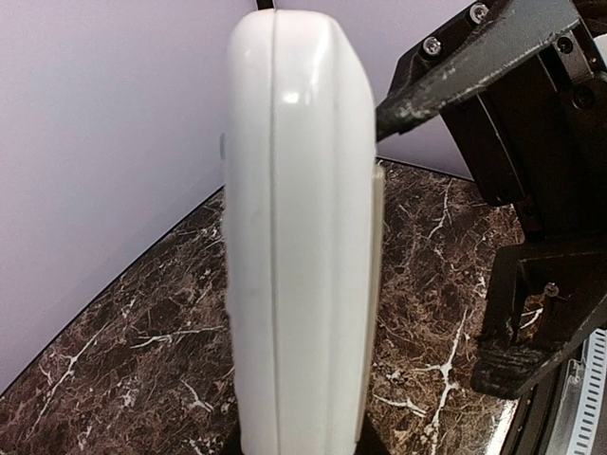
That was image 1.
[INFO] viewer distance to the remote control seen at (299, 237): 0.038 m
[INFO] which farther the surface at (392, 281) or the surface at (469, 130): The surface at (392, 281)
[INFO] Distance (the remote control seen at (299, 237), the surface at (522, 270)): 0.108 m
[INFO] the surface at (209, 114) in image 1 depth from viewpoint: 0.717 m
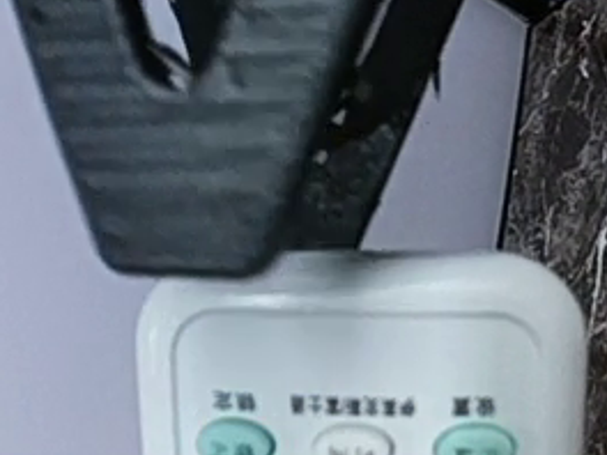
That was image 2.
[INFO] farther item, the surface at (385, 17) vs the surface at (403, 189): The surface at (403, 189)
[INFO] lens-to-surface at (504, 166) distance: 0.773 m
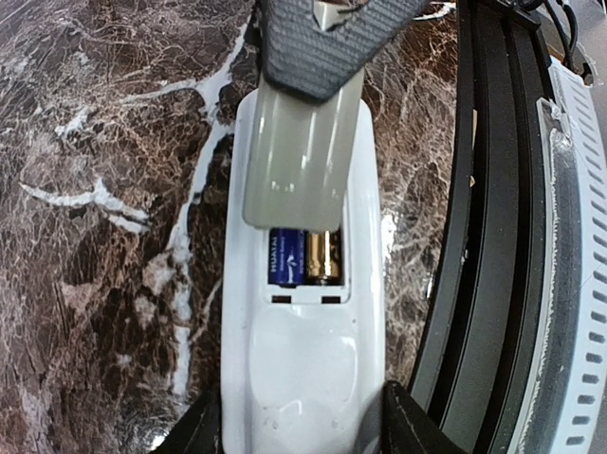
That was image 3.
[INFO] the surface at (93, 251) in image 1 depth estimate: 0.570 m
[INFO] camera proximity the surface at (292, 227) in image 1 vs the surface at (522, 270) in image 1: The surface at (292, 227) in image 1
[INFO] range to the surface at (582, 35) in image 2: 0.705 m
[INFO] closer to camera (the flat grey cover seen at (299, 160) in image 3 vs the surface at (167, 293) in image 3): The flat grey cover seen at (299, 160) in image 3
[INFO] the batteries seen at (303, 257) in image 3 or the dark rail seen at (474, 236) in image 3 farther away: The dark rail
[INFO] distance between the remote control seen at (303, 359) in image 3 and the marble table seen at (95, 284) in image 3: 0.079 m
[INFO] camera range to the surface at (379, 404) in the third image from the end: 0.347 m
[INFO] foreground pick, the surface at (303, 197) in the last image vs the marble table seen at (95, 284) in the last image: The surface at (303, 197) in the last image
